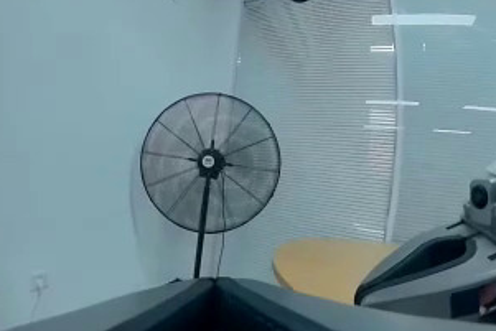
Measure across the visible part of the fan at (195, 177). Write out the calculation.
True size ~ 80.0 cm
Opposite edges: (161, 213), (258, 112)
Size in the image = sqrt((258 - 161)**2 + (213 - 112)**2) = 140 px
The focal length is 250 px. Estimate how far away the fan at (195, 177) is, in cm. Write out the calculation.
Depth = focal length * true size / size in the image = 250 * 80.0 / 140 = 142.9 cm
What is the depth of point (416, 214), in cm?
119.0
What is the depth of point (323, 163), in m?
1.502
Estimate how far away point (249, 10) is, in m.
1.864
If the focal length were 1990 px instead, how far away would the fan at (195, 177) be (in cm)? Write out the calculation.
Depth = focal length * true size / size in the image = 1990 * 80.0 / 140 = 1137.1 cm
